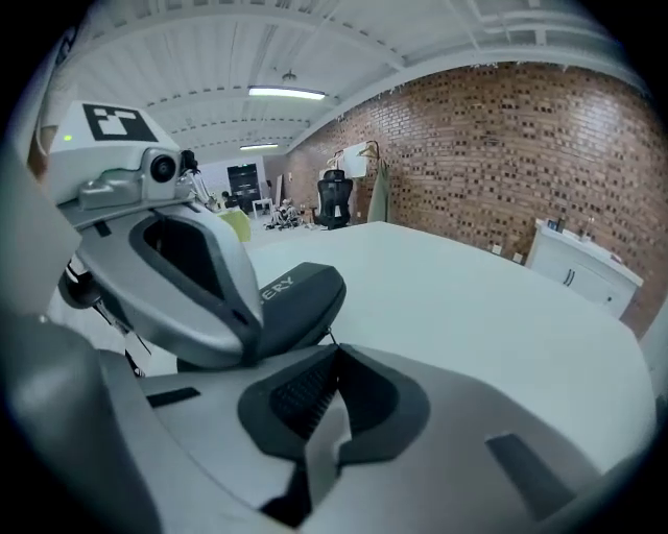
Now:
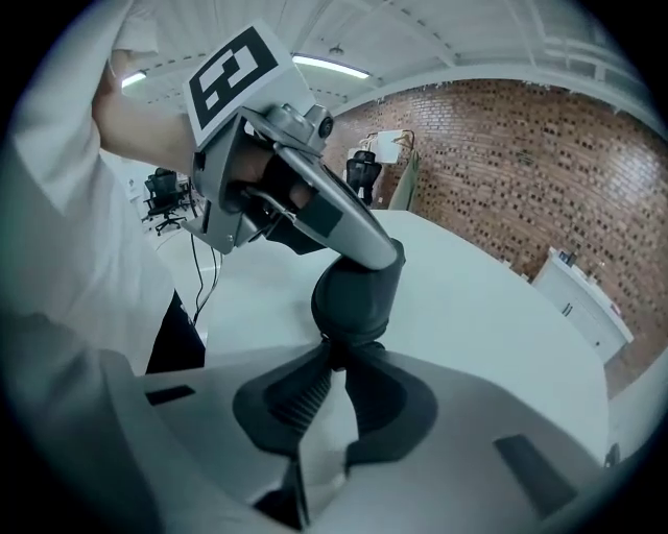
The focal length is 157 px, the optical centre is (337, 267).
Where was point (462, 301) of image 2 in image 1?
[460, 329]
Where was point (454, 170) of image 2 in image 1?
[423, 169]
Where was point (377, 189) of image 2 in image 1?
[353, 204]
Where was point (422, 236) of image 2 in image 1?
[398, 246]
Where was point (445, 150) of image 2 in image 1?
[410, 152]
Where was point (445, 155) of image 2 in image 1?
[411, 157]
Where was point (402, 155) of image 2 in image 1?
[370, 167]
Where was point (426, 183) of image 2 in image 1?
[399, 188]
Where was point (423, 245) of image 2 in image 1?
[399, 258]
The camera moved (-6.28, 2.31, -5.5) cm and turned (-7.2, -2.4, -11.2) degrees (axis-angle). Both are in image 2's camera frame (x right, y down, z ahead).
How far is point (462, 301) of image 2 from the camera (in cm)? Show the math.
In image 1: (460, 329)
Lens distortion: too large to triangulate
Depth ~ 19.6 cm
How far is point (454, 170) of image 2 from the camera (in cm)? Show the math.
In image 1: (423, 169)
Lens distortion: too large to triangulate
Depth ~ 151.9 cm
